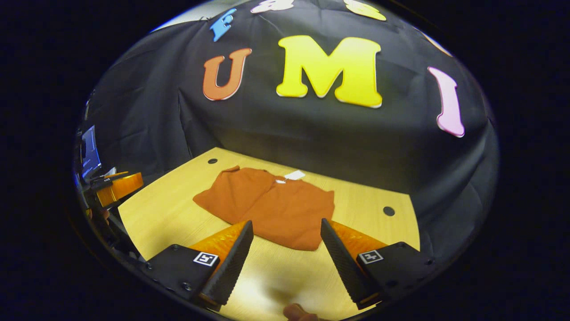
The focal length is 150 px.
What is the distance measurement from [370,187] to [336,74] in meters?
0.530

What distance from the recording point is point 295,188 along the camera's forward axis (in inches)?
20.60

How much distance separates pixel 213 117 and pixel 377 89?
0.754 metres

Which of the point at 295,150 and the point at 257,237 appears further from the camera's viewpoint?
the point at 295,150

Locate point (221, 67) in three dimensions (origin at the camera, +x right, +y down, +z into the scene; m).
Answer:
(-0.311, -0.526, 0.479)

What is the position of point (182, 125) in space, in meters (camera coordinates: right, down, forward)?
(-0.733, -0.310, 0.783)

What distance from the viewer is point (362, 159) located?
1.594 feet

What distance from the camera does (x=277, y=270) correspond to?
238mm

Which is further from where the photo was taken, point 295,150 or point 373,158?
point 295,150

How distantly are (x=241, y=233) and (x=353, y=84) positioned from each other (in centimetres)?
49.4

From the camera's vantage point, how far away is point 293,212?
407 mm

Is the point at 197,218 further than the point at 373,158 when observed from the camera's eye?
No

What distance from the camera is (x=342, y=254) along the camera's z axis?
8.1 centimetres

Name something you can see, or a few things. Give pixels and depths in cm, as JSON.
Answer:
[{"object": "small white tag", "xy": [295, 174], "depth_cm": 64.1}, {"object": "orange garment", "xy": [276, 207], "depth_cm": 42.6}]

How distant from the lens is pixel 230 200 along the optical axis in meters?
0.435

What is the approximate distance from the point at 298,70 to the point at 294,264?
25.45 inches

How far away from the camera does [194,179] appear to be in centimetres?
54.8

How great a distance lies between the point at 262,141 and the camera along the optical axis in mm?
640
